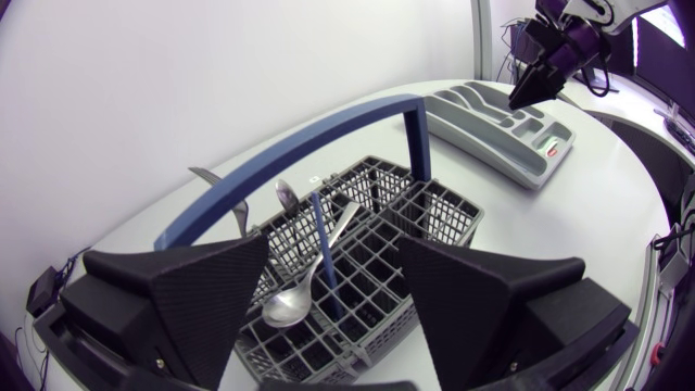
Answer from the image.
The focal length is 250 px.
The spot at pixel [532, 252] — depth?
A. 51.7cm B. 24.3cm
B. 24.3cm
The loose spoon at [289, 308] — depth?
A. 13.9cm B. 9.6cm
A. 13.9cm
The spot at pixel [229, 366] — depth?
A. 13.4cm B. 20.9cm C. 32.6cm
B. 20.9cm
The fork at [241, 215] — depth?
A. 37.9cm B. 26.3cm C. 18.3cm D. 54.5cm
C. 18.3cm
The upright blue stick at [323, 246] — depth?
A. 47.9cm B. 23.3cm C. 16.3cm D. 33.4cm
C. 16.3cm
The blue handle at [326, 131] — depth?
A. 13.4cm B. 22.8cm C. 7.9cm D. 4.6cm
A. 13.4cm
